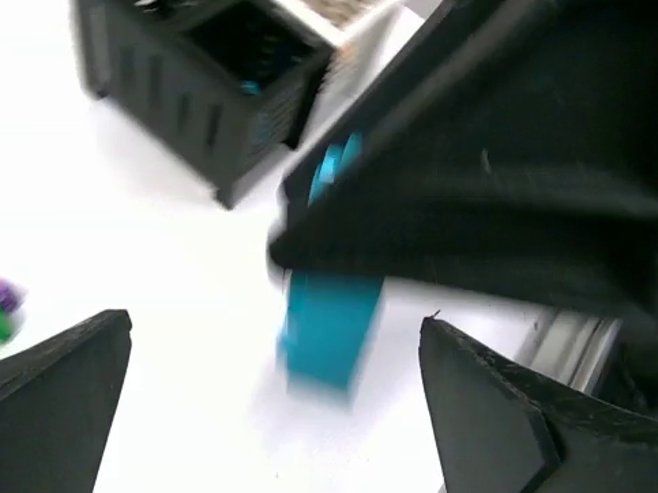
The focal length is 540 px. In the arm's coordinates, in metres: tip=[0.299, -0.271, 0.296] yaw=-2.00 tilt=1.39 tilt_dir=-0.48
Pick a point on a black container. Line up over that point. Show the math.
Black container: pixel (181, 41)
Spot straight below the gripper: (271, 327)
Error right in the picture ~ -0.045 m
Error up in the picture ~ 0.273 m
Picture right, in the arm's axes = (cos(yaw), sin(yaw)) = (cos(-2.00), sin(-2.00)) = (-0.416, -0.909)
Picture up, in the arm's axes = (-sin(yaw), cos(yaw)) = (0.909, -0.416)
Move = error right * picture right + error up * picture up = -0.045 * (-0.416, -0.909) + 0.273 * (0.909, -0.416) = (0.267, -0.073) m
Target = tip + move = (0.299, -0.271) + (0.267, -0.073) = (0.566, -0.344) m
Length of the move = sqrt(0.267**2 + (-0.073)**2) = 0.277 m
Lined up before moving (within 0.02 m)? 0.277 >= 0.02, so no
